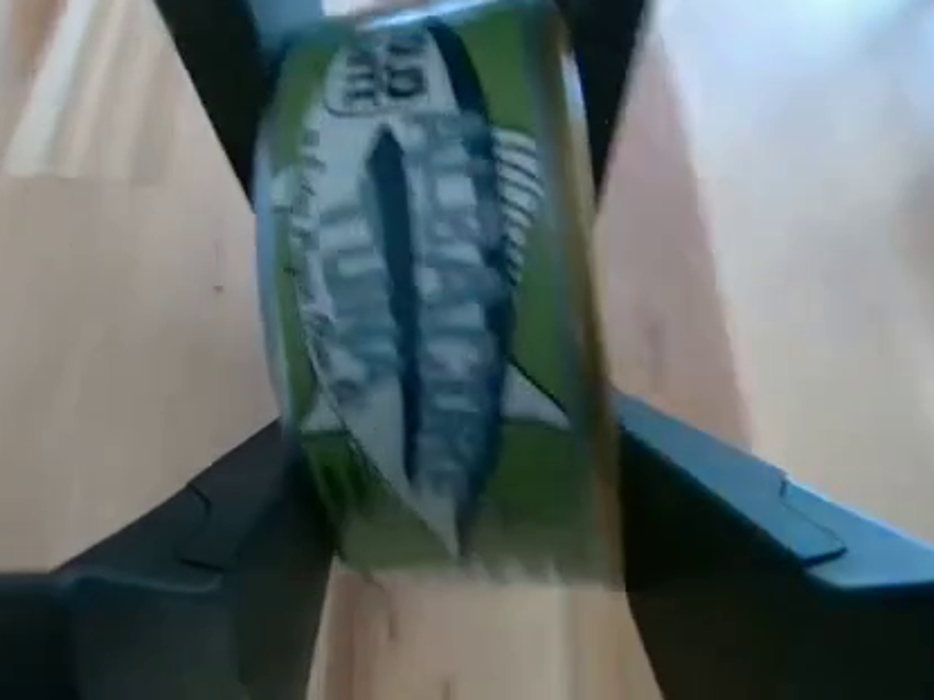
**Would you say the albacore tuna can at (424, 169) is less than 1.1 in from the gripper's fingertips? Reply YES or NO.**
NO

